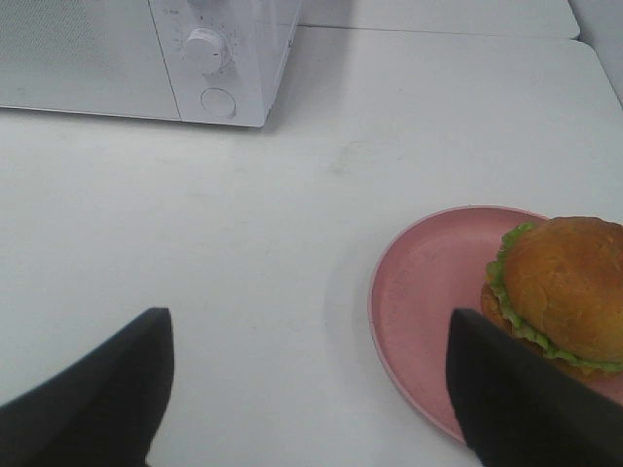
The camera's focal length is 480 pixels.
Compared with the round pink plate at (429,274), the round button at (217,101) sits to the left in the photo.
Left/right direction to push the round button to the burger: right.
the depth move for the round button to reach the burger, relative to the camera, is closer
In the image, the sideways direction away from the round white knob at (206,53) for the gripper is right.
In image terms, the vertical direction the round button must move to reach the round pink plate at (429,274) is down.
the burger is the destination; in depth from the camera, the round white knob goes closer
Considering only the image's vertical axis, the way the round white knob lies from the burger is up.
